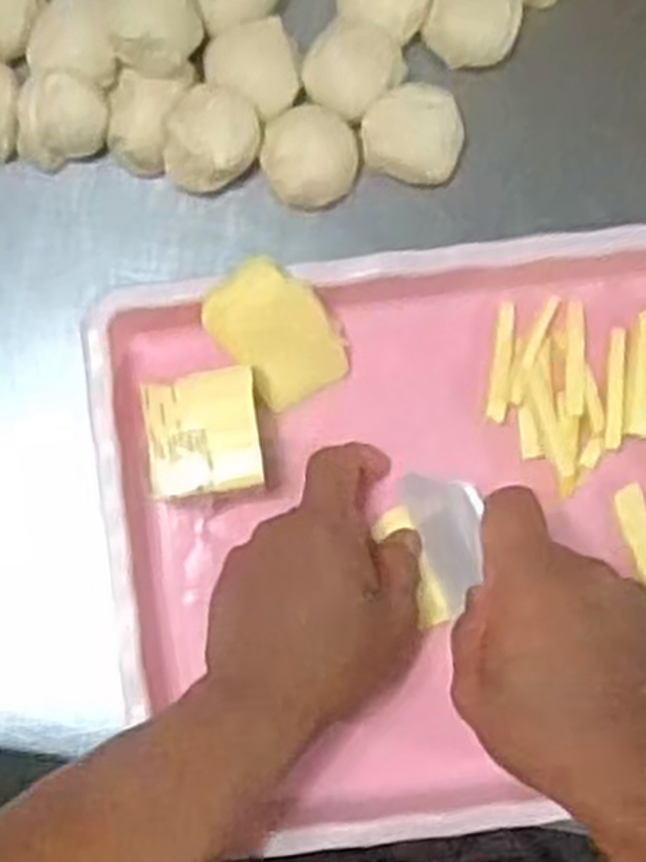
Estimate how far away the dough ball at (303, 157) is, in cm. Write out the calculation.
Opposite edges: (309, 103), (309, 212)
True size ≈ 5.4 cm
Apparent size = 212 - 103 = 109 px
Focal length ≈ 1090 px
Depth = focal length × true size / apparent size = 1090 × 5.4 / 109 = 54.0 cm
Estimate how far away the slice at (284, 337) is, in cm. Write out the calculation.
Opposite edges: (231, 273), (324, 390)
True size ≈ 7.2 cm
Apparent size = √((324 - 231)² + (390 - 273)²) = 149 px
Depth = focal length × true size / apparent size = 1090 × 7.2 / 149 = 52.7 cm
